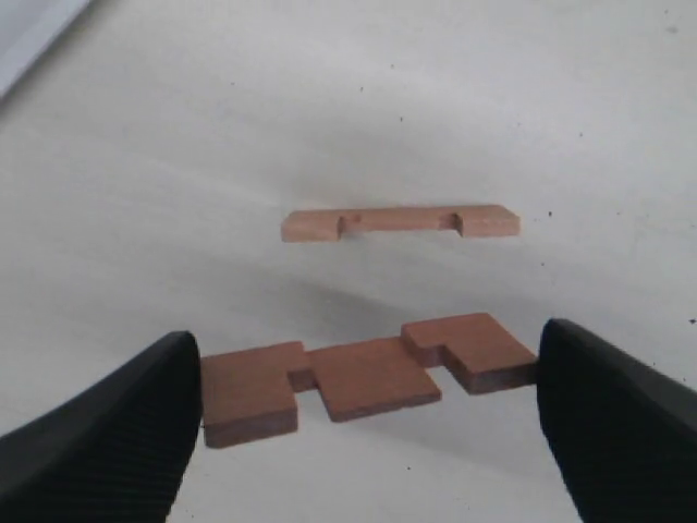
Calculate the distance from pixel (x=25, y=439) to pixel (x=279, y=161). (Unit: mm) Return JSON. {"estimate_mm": 129}
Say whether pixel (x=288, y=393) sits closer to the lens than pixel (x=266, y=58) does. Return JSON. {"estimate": true}
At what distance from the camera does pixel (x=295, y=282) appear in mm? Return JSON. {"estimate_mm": 199}
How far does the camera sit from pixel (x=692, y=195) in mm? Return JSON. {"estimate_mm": 185}
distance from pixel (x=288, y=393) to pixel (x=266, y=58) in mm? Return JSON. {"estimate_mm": 117}
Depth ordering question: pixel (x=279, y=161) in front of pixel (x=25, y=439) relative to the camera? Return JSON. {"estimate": false}
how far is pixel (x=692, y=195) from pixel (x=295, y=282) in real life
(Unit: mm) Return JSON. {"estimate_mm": 141}
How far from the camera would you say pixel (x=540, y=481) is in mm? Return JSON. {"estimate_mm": 212}
